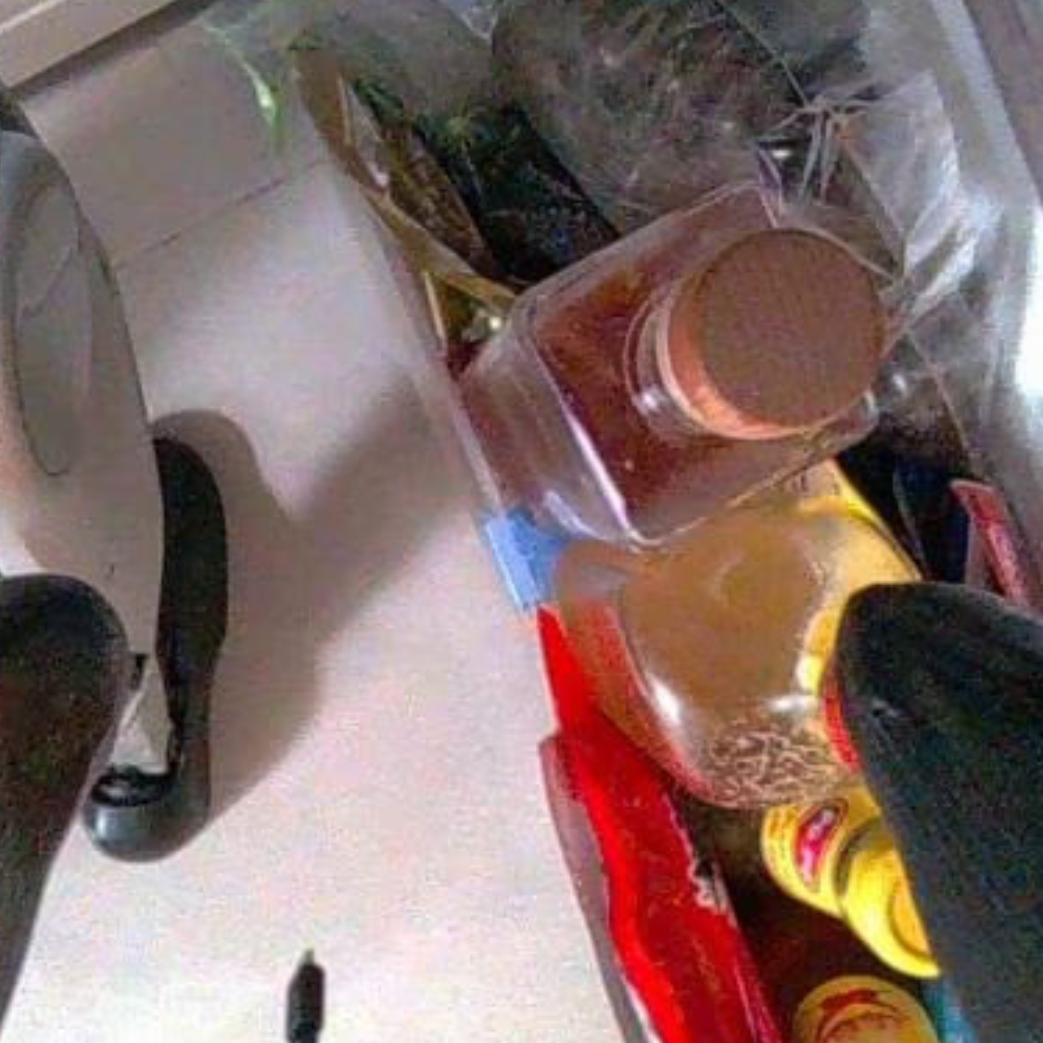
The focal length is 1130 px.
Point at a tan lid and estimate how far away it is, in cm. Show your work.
Position in the image: (771, 337)
Edges: (669, 388), (873, 286)
Span in the image = √((873 - 669)² + (388 - 286)²) = 228 px
Physical span ≈ 3.7 cm
Distance = focal length · physical span / span in the image = 1130 · 3.7 / 228 = 18.3 cm
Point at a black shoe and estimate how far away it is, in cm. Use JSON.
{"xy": [143, 816], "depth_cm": 58.0}
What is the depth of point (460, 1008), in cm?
58.1
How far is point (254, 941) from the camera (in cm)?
58.6
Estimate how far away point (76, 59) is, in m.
0.547
